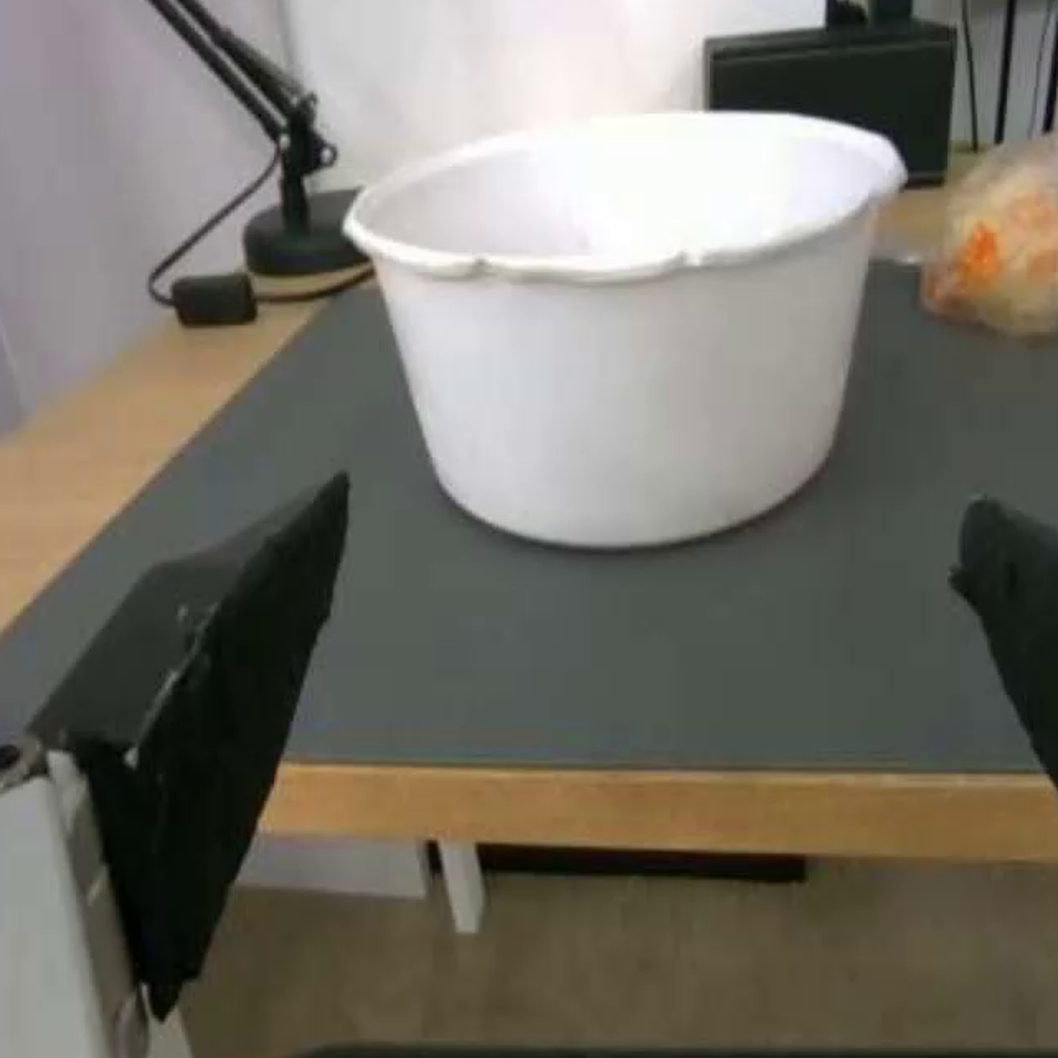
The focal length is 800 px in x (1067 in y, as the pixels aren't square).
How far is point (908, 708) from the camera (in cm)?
23.6
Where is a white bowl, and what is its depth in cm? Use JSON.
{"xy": [621, 294], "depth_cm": 24.9}
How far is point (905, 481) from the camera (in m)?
0.324
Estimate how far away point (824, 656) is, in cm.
25.6
